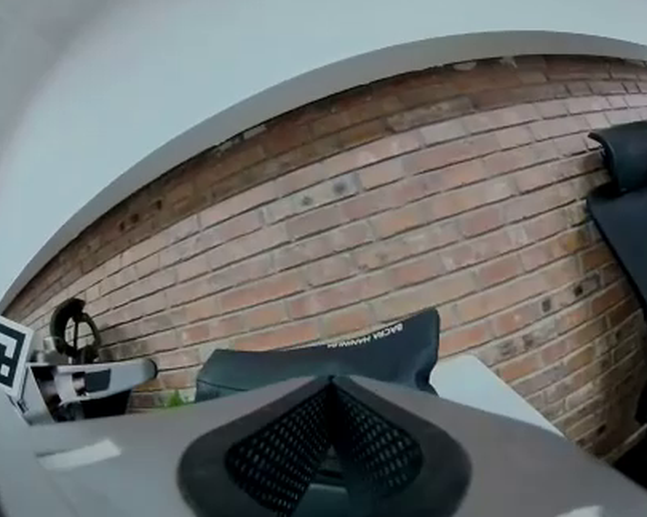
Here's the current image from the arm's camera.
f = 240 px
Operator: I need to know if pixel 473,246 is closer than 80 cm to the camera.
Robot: yes
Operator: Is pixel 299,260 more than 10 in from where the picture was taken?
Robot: yes
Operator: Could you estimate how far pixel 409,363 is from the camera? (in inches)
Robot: That's 6.2 in.
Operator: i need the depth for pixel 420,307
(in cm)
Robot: 49.6 cm, roughly.
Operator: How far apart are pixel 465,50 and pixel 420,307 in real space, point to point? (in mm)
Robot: That's roughly 629 mm.
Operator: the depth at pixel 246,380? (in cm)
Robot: 24.5 cm or so.
